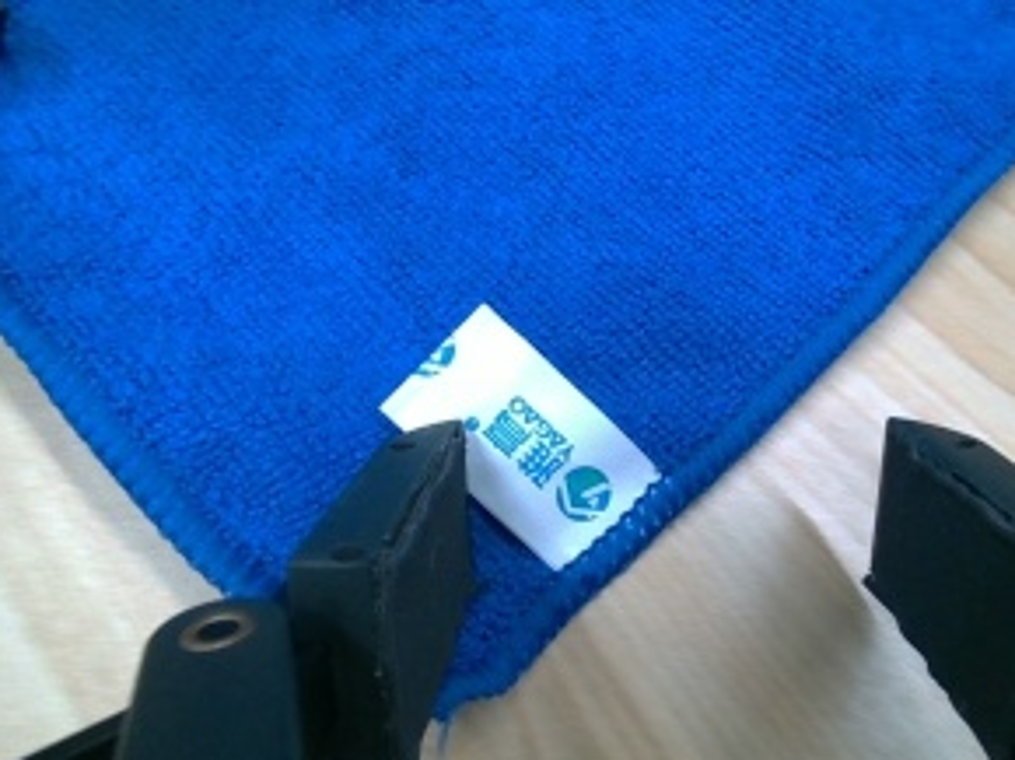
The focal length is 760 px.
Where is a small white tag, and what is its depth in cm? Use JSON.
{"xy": [561, 471], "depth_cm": 10.8}
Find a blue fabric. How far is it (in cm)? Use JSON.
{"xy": [229, 190], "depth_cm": 11.0}
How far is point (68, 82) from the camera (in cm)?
11.6
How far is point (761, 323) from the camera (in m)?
0.125
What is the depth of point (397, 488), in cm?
7.6
